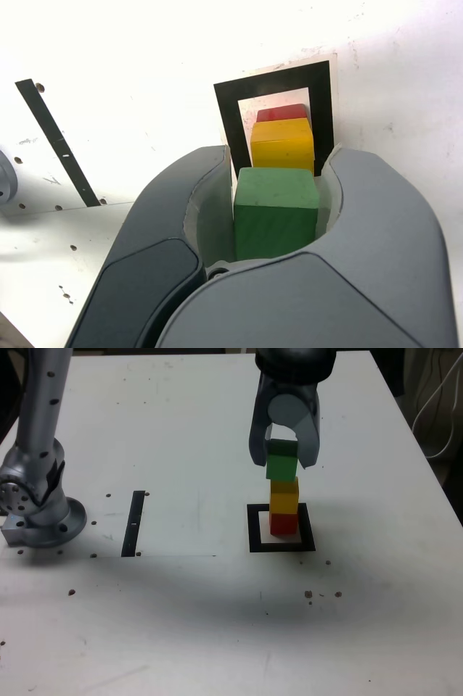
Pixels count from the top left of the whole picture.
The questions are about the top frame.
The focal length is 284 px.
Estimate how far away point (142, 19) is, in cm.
22.8
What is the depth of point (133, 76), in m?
0.252
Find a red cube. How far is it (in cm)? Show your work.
Pixel: (283, 113)
Endpoints: (257, 114), (306, 110)
Span in pixels = √((306 - 257)² + (114 - 110)²) = 49 px
Real span ≈ 4.1 cm
Distance from the camera = focal length × real span / span in pixels = 284 × 4.1 / 49 = 23.8 cm
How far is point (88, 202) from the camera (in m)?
0.335
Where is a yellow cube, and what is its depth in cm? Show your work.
Pixel: (283, 144)
Endpoints: (251, 146), (313, 146)
Span in pixels = 313 - 251 = 62 px
Real span ≈ 4.0 cm
Distance from the camera = focal length × real span / span in pixels = 284 × 4.0 / 62 = 18.3 cm
